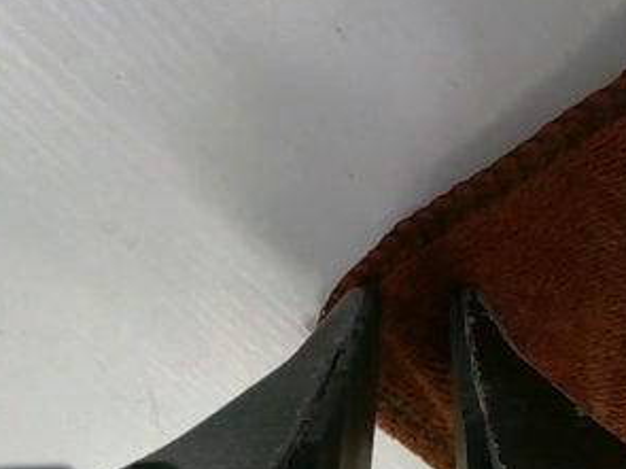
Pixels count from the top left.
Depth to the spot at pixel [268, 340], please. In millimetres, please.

167 millimetres

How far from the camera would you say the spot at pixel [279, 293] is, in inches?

6 inches

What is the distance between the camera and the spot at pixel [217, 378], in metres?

0.18 metres

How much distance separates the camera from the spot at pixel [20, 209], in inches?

6 inches

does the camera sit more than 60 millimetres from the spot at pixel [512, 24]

Yes

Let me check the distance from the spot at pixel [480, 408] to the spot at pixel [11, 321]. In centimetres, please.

12 centimetres

